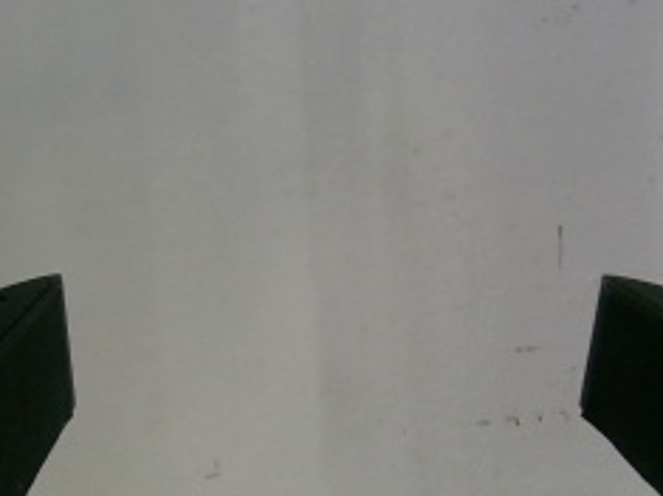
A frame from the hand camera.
Depth of the spot at (418, 446) from the viewer?
[1] 50.4 centimeters
[2] 23.6 centimeters
[2]
How far into the scene is the spot at (311, 108), counting from the camera?
[1] 43.8 centimeters
[2] 22.1 centimeters
[2]
Camera distance of the spot at (303, 252)?
[1] 48.1 centimeters
[2] 102.1 centimeters
[3] 22.7 centimeters
[3]
Work out how far the spot at (277, 150) is from the camera's viewpoint.
[1] 38.2 centimeters
[2] 13.0 centimeters
[3] 22.3 centimeters
[4] 65.6 centimeters
[3]
Distance of the spot at (551, 122) from the lens?
[1] 22.3 centimeters
[2] 13.1 centimeters
[3] 7.7 centimeters
[4] 4.5 centimeters
[1]
Say the depth of the spot at (328, 97).
[1] 22.1 centimeters
[2] 31.7 centimeters
[1]
Find the depth of the spot at (306, 43).
[1] 7.8 centimeters
[2] 21.9 centimeters
[3] 13.0 centimeters
[2]
